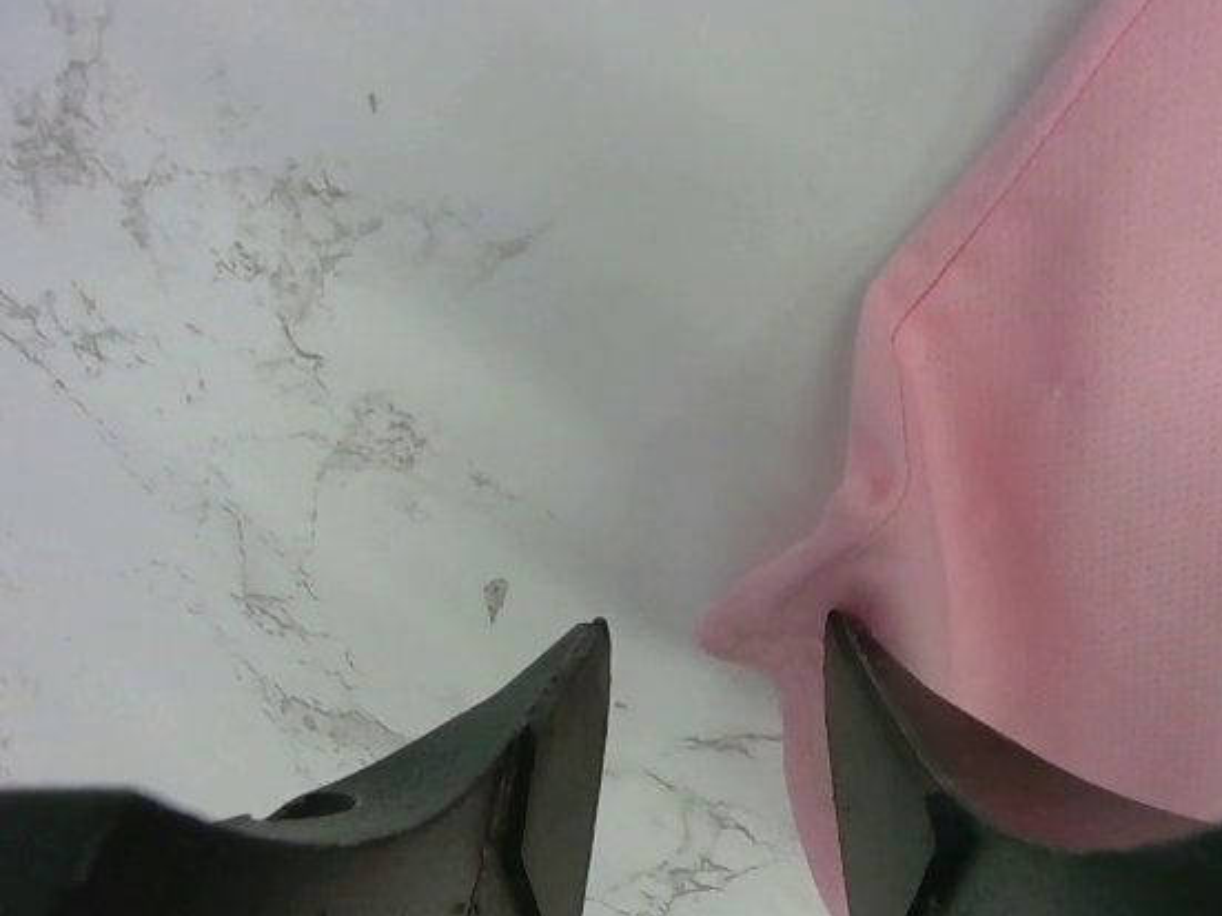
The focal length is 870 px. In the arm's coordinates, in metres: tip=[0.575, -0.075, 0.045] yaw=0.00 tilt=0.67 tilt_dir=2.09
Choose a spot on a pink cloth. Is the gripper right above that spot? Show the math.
Pink cloth: pixel (1121, 517)
Where the gripper would land: (754, 595)
Gap right in the image: about 0.062 m
Gap up in the image: about 0.022 m
Image right, in the arm's axes = (cos(yaw), sin(yaw)) = (cos(0.00), sin(0.00)) = (1.000, 0.000)
Image up, in the arm's axes = (-sin(yaw), cos(yaw)) = (0.000, 1.000)
Move = gap right * image right + gap up * image up = 0.062 * (1.000, 0.000) + 0.022 * (0.000, 1.000) = (0.062, 0.022) m
Target = tip + move = (0.575, -0.075) + (0.062, 0.022) = (0.637, -0.053) m
Distance to move = sqrt(0.062^2 + 0.022^2) = 0.066 m
Lined up (within 0.02 m)? 0.066 >= 0.02, so no
